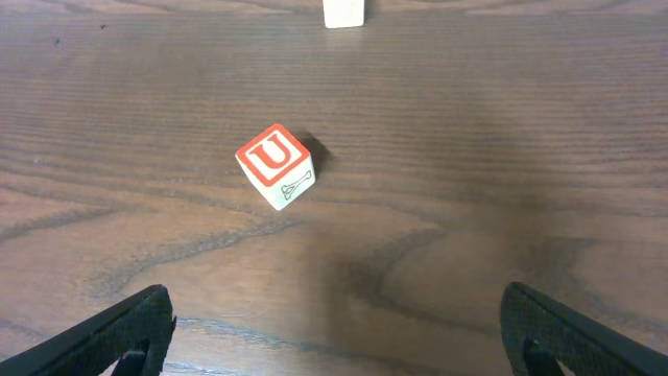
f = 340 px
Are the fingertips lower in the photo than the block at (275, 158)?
Yes.
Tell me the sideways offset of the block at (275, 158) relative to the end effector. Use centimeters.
3.0 centimeters left, approximately.
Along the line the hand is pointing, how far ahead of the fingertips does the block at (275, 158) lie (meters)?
Roughly 0.096 meters.
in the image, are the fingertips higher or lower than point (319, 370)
The fingertips are higher in the image.
